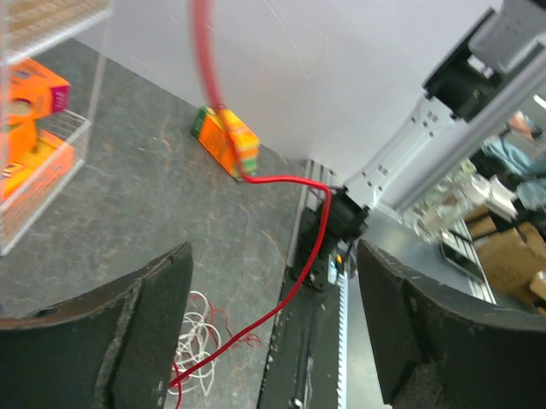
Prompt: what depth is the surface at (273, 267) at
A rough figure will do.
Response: 58 cm.

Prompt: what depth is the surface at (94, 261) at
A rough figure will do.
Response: 43 cm.

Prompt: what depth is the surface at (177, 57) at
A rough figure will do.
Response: 77 cm.

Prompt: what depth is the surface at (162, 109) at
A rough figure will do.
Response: 73 cm.

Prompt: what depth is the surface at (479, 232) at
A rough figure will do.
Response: 257 cm.

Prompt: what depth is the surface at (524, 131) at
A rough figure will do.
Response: 142 cm.

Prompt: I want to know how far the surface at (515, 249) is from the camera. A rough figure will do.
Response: 248 cm.

